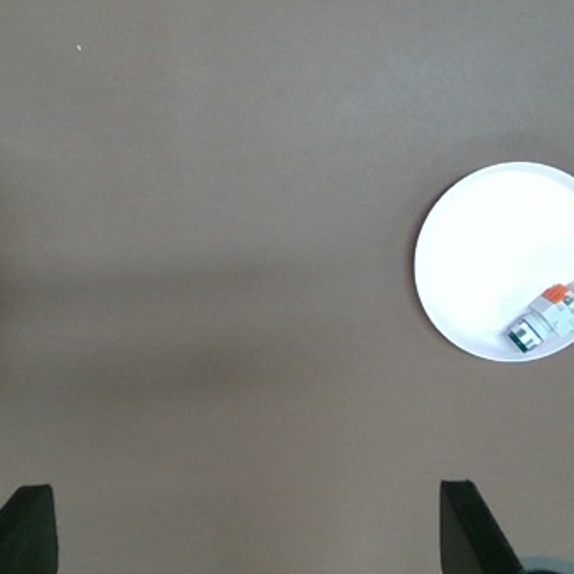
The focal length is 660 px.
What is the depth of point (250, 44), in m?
0.591
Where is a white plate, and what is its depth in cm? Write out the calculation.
Pixel: (517, 228)
Edge pixels: (516, 162), (516, 360)
Size in the image = 360 − 162 = 198 px
Actual size ≈ 18.2 cm
Distance from the camera = focal length × actual size / size in the image = 660 × 18.2 / 198 = 60.7 cm
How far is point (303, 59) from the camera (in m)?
0.592
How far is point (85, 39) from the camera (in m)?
0.594
